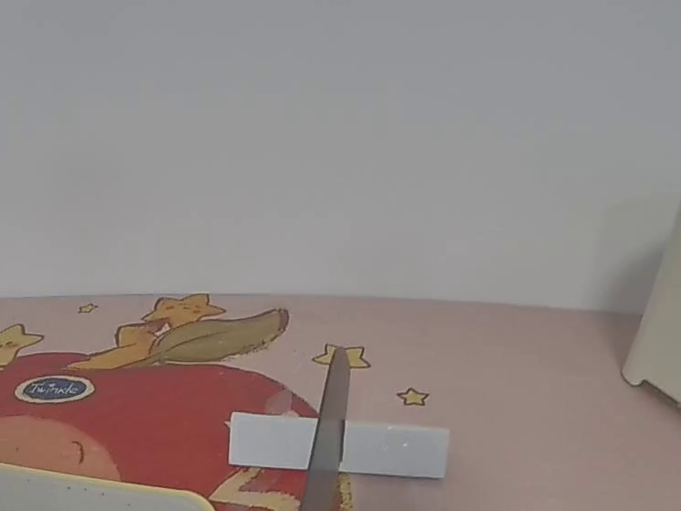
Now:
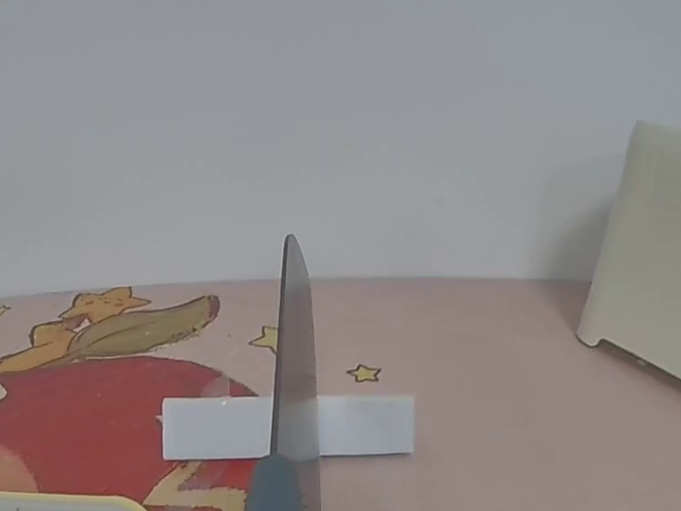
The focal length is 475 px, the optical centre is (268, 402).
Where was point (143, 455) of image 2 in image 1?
[211, 457]
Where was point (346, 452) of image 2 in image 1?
[385, 472]
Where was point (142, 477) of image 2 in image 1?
[209, 476]
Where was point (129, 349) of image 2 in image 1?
[204, 357]
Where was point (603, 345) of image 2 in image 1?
[645, 385]
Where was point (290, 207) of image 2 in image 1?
[359, 231]
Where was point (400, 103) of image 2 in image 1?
[469, 138]
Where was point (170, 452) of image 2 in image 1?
[234, 457]
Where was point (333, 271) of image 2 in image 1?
[396, 293]
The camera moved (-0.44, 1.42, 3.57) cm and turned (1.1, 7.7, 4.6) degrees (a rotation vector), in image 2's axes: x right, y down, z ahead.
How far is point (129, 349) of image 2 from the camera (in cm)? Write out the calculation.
In image 1: (204, 357)
Lens distortion: small
Without the rotation = (204, 357) rotated by (-1.1, -7.7, -4.6) degrees = (134, 373)
Disparity in y = 373 - 349 = 24 px
Pixels from centre = 373 - 402 = -29 px
Depth = (focal length * move down - pixels from centre * move ahead) / disparity = (475 * 1.42 - (-29) * 3.57) / 24 = (674.5 - (-103.53)) / 24 = 778.03 / 24 = 32.4 cm
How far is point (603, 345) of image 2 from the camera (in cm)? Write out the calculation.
In image 1: (645, 385)
Lens distortion: too large to triangulate
Depth by eye: about 30.7 cm
